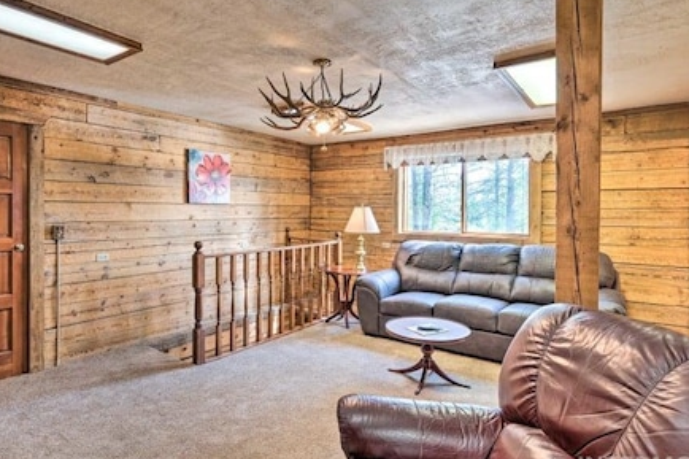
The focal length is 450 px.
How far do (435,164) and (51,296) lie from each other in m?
4.41

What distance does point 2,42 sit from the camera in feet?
8.13

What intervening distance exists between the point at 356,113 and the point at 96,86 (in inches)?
87.5

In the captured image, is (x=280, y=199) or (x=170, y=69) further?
(x=280, y=199)

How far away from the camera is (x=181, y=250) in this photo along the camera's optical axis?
4624 millimetres

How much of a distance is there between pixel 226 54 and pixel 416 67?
1314mm

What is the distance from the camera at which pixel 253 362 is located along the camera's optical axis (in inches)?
149

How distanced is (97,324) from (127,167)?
1.49 metres

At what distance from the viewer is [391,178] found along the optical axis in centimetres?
604

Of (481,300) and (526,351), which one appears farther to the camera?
(481,300)

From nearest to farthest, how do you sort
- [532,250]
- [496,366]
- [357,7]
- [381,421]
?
1. [381,421]
2. [357,7]
3. [496,366]
4. [532,250]

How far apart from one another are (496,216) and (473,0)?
11.7 feet

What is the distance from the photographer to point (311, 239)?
654cm

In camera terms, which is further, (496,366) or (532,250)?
(532,250)

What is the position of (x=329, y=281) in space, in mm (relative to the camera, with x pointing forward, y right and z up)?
(5620, -217, -653)

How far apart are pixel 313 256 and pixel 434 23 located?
10.6 ft

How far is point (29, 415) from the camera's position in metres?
2.63

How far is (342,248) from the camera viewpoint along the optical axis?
6.10 metres

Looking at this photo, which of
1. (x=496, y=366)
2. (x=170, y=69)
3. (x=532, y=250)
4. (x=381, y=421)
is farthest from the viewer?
(x=532, y=250)

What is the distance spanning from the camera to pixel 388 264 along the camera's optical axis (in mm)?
6126

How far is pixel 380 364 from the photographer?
388 cm

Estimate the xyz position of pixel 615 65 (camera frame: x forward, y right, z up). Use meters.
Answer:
(3.34, 1.83, 1.13)

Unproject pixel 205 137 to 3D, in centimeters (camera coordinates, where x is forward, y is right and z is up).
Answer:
(484, -157, 103)
